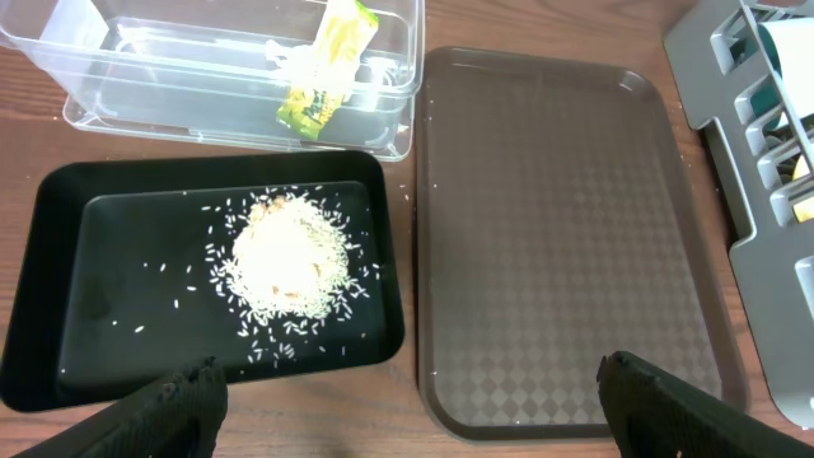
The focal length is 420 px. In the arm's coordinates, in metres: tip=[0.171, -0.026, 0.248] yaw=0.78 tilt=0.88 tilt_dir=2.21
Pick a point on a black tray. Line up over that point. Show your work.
Black tray: at (120, 223)
Spot straight below the gripper: (354, 401)
Offset right in the image ≈ -0.210 m
Offset up in the image ≈ 0.139 m
Image right, in the arm's axes = (cos(yaw), sin(yaw)) = (cos(0.78), sin(0.78)) = (0.711, 0.703)
Image up, in the arm's axes = (-sin(yaw), cos(yaw)) = (-0.703, 0.711)
Move = offset right × image right + offset up × image up = -0.210 × (0.711, 0.703) + 0.139 × (-0.703, 0.711) = (-0.247, -0.049) m
New position = tip + move = (0.171, -0.026) + (-0.247, -0.049) = (-0.076, -0.075) m
Length of the move = √((-0.247)² + (-0.049)²) = 0.252 m
Already lined up (within 0.02 m)? 0.252 ≥ 0.02, so no
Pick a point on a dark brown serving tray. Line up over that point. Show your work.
Dark brown serving tray: at (566, 277)
Spot straight below the gripper: (354, 401)
Offset right in the image ≈ 0.195 m
Offset up in the image ≈ 0.111 m
Image right, in the arm's axes = (cos(yaw), sin(yaw)) = (cos(0.78), sin(0.78)) = (0.711, 0.703)
Image up, in the arm's axes = (-sin(yaw), cos(yaw)) = (-0.703, 0.711)
Move = offset right × image right + offset up × image up = 0.195 × (0.711, 0.703) + 0.111 × (-0.703, 0.711) = (0.061, 0.216) m
New position = tip + move = (0.171, -0.026) + (0.061, 0.216) = (0.232, 0.190) m
Length of the move = √(0.061² + 0.216²) = 0.224 m
Already lined up (within 0.02 m)? 0.224 ≥ 0.02, so no
